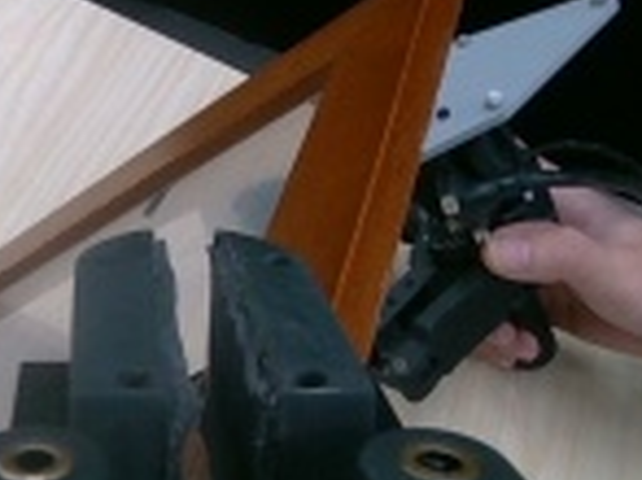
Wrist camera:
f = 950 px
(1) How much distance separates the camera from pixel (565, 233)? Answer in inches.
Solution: 15.0 in
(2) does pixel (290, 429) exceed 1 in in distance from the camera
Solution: yes
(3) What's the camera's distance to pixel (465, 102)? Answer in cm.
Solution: 35.2 cm
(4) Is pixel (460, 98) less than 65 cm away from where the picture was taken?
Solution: yes
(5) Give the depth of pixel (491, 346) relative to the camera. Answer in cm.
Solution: 45.0 cm
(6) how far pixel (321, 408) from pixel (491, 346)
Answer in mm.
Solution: 380 mm
